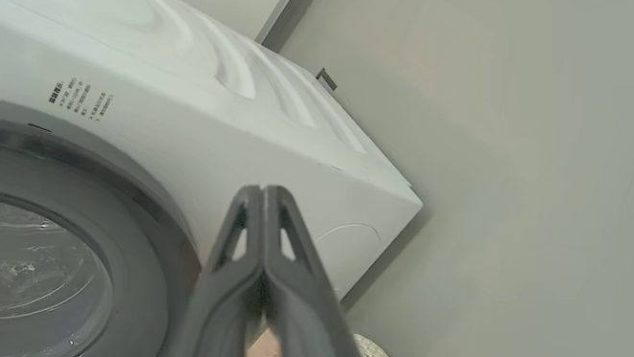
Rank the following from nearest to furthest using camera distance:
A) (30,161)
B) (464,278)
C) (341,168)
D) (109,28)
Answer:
(30,161) < (109,28) < (341,168) < (464,278)

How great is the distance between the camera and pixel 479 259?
1.924 ft

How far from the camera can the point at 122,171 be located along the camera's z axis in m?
0.379

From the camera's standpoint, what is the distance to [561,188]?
21.58 inches

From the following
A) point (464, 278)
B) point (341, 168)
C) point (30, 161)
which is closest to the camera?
point (30, 161)

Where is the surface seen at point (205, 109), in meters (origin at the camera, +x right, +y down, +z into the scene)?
(-0.103, -0.063, 0.419)

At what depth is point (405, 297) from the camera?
0.640 metres

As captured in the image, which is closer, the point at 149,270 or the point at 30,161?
the point at 30,161

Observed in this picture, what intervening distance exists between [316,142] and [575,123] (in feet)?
0.950

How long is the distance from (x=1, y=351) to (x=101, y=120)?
1.202 feet

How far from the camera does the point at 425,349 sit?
1.923 ft

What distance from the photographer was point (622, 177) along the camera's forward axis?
19.84 inches

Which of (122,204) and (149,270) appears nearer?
(122,204)

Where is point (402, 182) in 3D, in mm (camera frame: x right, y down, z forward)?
(104, 5, 618)

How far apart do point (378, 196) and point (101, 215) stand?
293 millimetres

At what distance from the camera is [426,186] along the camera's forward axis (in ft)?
2.300

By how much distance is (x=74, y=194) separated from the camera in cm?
38.3

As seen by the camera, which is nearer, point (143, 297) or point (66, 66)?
point (66, 66)

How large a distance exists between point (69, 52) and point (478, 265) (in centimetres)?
49.4

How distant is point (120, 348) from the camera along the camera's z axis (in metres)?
0.521

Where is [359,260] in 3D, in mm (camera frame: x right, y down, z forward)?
(48, 99, 573)

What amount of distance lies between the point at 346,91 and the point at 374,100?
9.5 centimetres

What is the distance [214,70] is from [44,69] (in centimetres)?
21.1
